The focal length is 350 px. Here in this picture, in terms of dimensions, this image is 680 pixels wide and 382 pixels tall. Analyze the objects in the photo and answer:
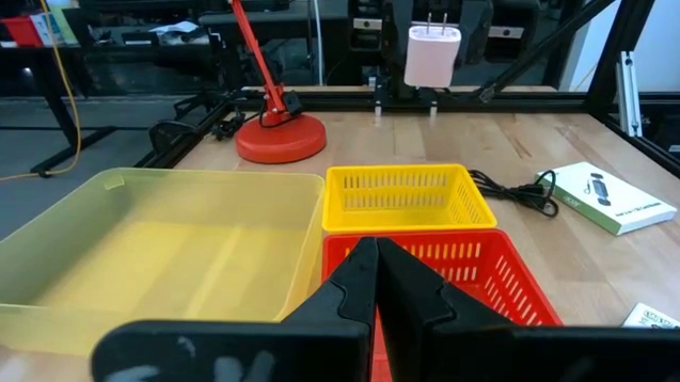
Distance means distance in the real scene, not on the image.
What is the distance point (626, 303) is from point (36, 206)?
2.391 metres

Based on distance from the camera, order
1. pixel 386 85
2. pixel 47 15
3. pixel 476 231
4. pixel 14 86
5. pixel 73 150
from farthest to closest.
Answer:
pixel 14 86
pixel 73 150
pixel 47 15
pixel 386 85
pixel 476 231

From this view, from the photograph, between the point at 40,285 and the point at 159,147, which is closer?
the point at 40,285

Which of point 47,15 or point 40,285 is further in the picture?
point 47,15

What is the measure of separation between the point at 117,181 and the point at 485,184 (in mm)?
439

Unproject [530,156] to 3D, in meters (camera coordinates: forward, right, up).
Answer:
(0.514, 0.285, 0.052)

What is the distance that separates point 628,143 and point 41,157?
119.50 inches

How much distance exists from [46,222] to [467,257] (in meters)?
0.384

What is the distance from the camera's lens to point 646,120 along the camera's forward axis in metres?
0.644

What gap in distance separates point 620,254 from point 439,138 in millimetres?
310

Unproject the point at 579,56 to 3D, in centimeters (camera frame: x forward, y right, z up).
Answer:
(254.0, 178.0, 100.6)

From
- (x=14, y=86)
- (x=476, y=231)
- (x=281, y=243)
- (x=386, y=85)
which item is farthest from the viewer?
(x=14, y=86)

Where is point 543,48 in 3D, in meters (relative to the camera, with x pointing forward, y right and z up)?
(0.599, 0.357, 0.250)

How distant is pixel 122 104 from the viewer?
3224 mm

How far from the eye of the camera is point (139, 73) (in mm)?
3124

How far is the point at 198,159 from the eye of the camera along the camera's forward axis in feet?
1.781

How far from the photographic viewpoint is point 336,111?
702mm

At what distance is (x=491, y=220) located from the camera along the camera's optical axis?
0.297 metres

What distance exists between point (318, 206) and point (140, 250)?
0.656 feet

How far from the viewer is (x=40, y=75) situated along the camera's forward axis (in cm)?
217.8

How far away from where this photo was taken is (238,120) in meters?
0.638

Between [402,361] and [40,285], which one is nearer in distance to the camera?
[402,361]

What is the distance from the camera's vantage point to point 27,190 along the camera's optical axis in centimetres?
195.8
